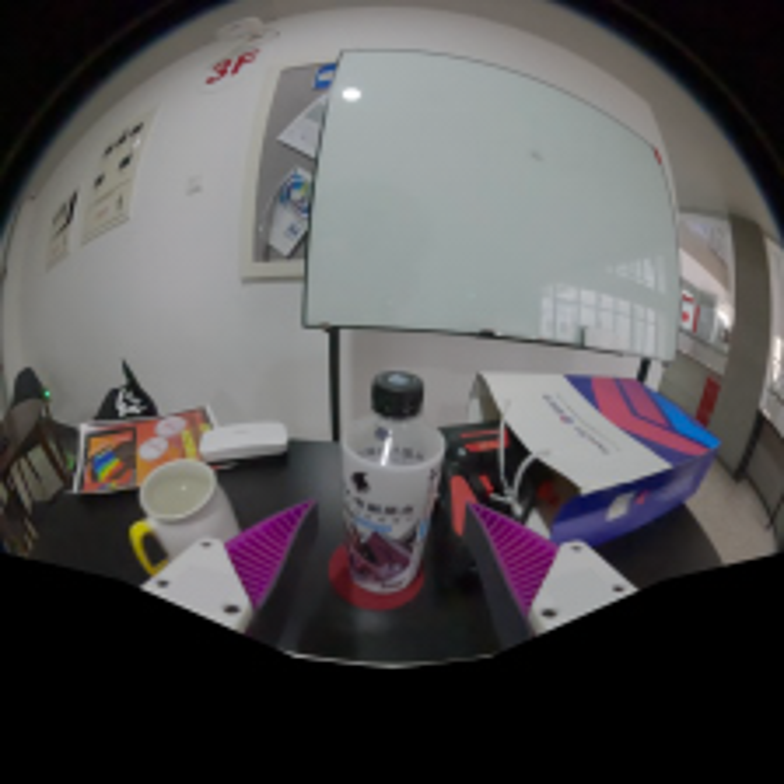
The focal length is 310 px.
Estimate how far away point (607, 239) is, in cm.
60.0
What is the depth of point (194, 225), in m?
0.900
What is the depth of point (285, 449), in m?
0.417
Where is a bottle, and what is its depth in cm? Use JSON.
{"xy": [393, 460], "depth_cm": 16.5}
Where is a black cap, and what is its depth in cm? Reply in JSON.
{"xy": [397, 393], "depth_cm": 16.1}
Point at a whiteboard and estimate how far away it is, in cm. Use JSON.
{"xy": [453, 194], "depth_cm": 57.7}
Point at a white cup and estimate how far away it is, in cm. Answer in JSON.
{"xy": [183, 502], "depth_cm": 20.7}
